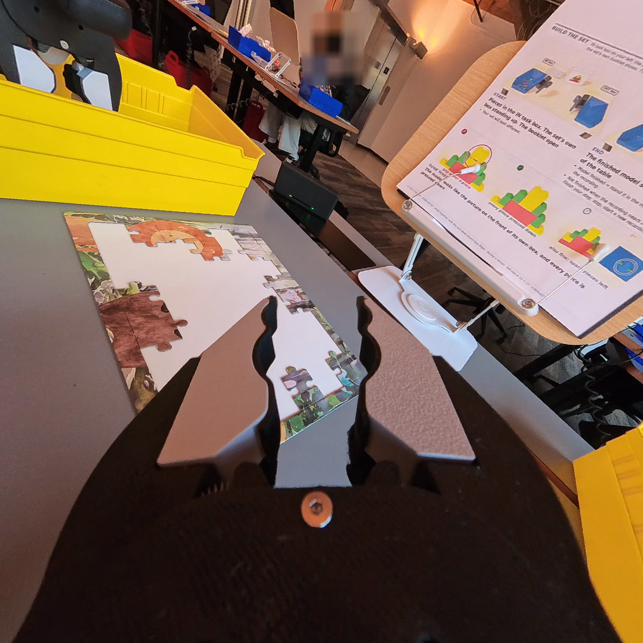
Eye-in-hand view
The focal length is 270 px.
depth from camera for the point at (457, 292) 2791 millimetres
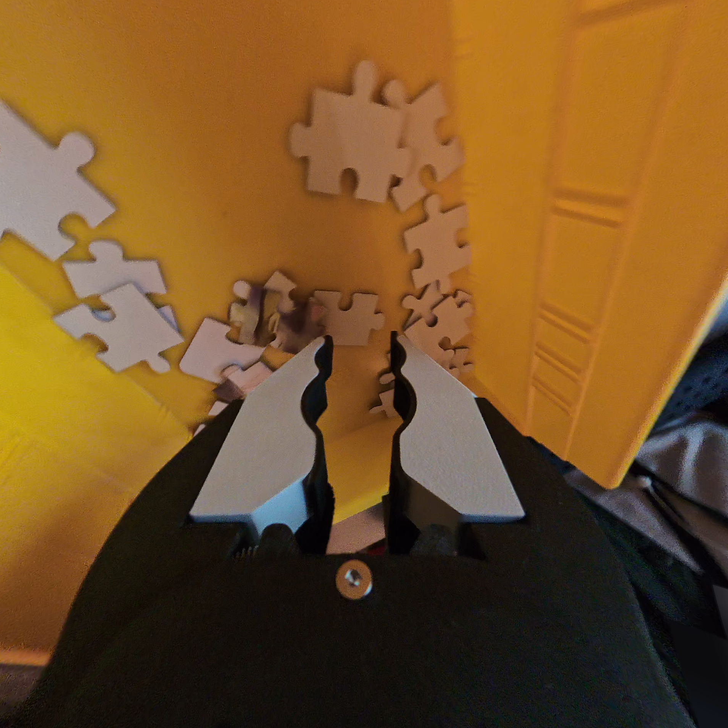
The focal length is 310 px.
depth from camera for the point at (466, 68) 114 millimetres
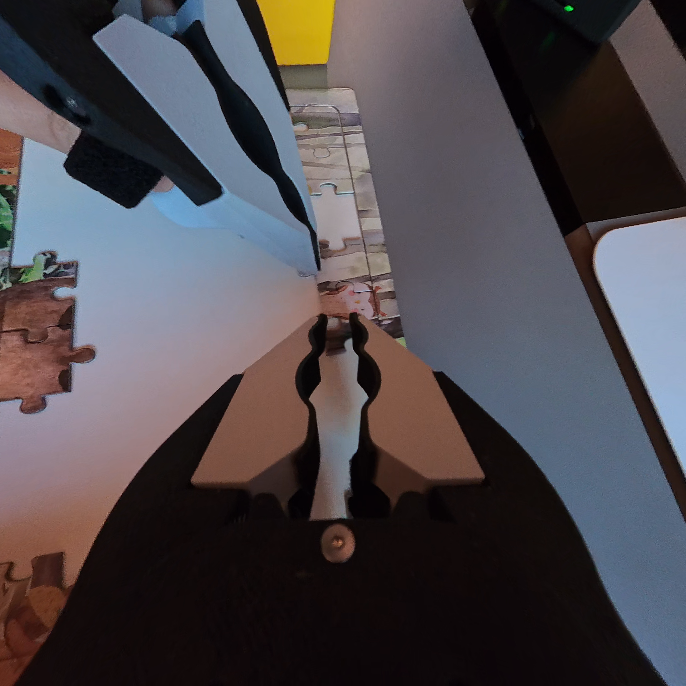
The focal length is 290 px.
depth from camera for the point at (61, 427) 134 millimetres
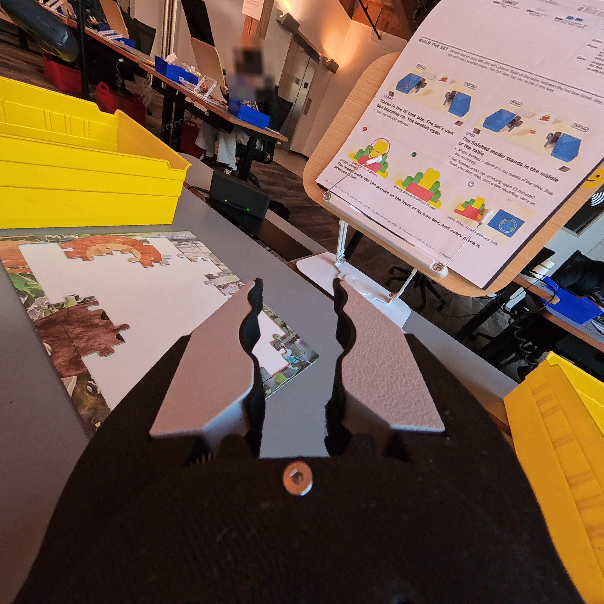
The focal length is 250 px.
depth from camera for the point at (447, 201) 337 millimetres
